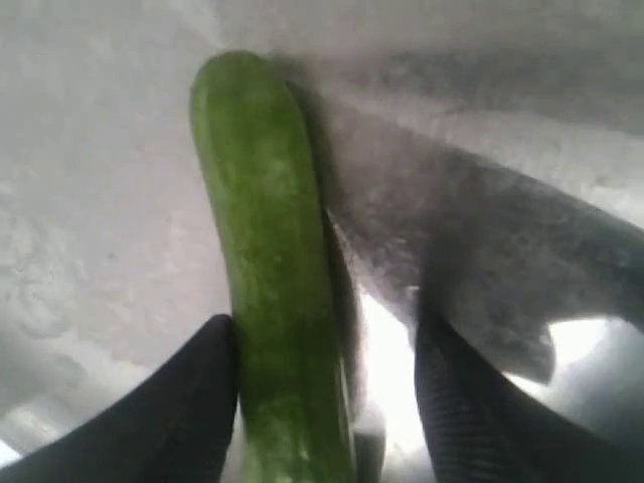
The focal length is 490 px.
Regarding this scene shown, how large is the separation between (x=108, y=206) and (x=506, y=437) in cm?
10.9

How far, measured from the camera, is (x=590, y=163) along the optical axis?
0.330ft

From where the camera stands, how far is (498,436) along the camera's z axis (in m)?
0.069

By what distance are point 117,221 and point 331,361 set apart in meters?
0.068

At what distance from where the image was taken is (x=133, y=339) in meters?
0.141

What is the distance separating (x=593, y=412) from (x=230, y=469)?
0.095m

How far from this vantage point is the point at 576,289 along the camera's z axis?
108 mm

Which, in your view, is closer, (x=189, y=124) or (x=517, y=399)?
(x=517, y=399)

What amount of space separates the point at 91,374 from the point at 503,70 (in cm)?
13.8

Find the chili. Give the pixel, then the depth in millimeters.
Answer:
[264, 243], 102 millimeters

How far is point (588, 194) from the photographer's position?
0.335 feet

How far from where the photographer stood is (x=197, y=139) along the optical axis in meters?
0.106

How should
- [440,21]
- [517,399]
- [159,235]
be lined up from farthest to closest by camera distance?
[159,235] → [440,21] → [517,399]

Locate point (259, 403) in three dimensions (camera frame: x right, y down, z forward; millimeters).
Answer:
(-13, 39, 106)

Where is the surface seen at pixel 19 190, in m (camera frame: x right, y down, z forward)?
(-0.084, -0.008, 0.139)

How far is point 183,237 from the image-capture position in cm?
12.8

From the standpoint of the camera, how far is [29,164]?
0.136 m
